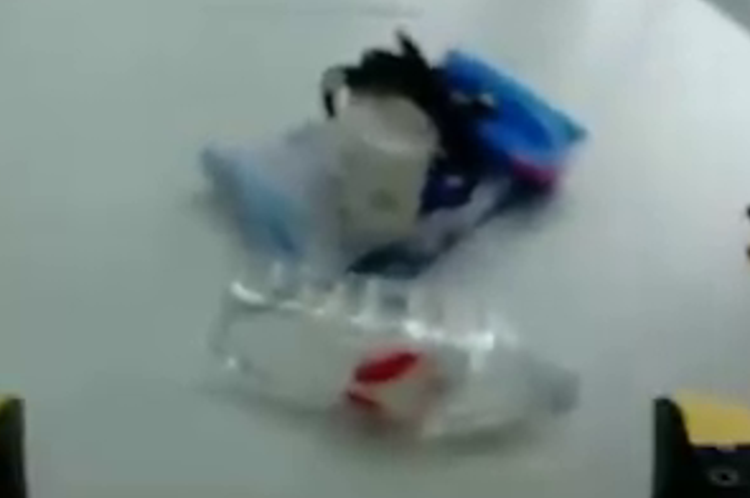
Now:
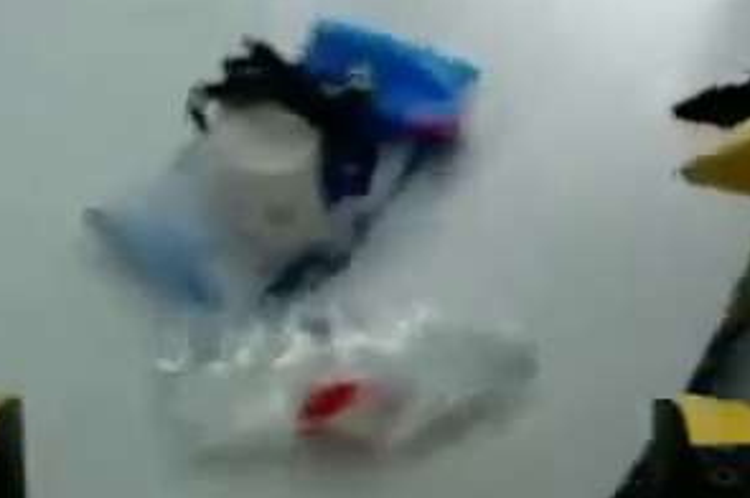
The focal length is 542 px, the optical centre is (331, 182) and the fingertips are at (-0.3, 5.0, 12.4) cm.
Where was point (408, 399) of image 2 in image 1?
[457, 390]
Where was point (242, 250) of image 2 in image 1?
[336, 229]
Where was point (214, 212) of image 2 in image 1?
[317, 192]
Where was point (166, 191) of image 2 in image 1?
[277, 160]
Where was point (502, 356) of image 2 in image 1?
[549, 382]
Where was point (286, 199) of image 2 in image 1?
[393, 187]
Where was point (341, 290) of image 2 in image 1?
[421, 282]
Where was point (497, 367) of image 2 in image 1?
[542, 391]
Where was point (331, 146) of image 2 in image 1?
[443, 155]
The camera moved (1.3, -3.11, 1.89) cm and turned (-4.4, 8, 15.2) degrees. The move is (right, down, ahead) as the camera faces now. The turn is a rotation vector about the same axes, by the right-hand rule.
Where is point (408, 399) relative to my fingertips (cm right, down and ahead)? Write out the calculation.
Same point in image 1: (457, 390)
Lens distortion: large, but it mostly cancels out here
With the camera's turn undone = (457, 390) rotated by (4.4, -8, -15.2) degrees = (420, 311)
Parallax in y = 311 − 399 = -88 px
Pixels from centre = 311 − 182 = 129 px
Depth = (focal length × move down − pixels from centre × move ahead) ÷ parallax = (542 × (-3.11) − 129 × 1.89) ÷ (-88) = (-1685.62 − 243.81) ÷ (-88) = -1929.43 ÷ (-88) = 21.9 cm
Right of the camera ≈ 3.3 cm
Down from the camera ≈ 9.4 cm
Offset = (right, down, depth) − fingertips = (3.3, 9.4, 21.9) − (-0.3, 5.0, 12.4) = (3.6, 4.4, 9.5) cm
Between the fingers? no
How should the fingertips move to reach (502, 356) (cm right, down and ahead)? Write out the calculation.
Same point in image 1: (549, 382)
Lens distortion: large, but it mostly cancels out here
With the camera's turn undone = (549, 382) rotated by (4.4, -8, -15.2) degrees = (498, 278)
Parallax in y = 278 − 356 = -78 px
Pixels from centre = 278 − 182 = 96 px
Depth = (focal length × move down − pixels from centre × move ahead) ÷ parallax = (542 × (-3.11) − 96 × 1.89) ÷ (-78) = (-1685.62 − 181.44) ÷ (-78) = -1867.06 ÷ (-78) = 23.9 cm
Right of the camera ≈ 8.1 cm
Down from the camera ≈ 8.3 cm
Offset = (right, down, depth) − fingertips = (8.1, 8.3, 23.9) − (-0.3, 5.0, 12.4) = (8.4, 3.3, 11.5) cm
Between the fingers? no
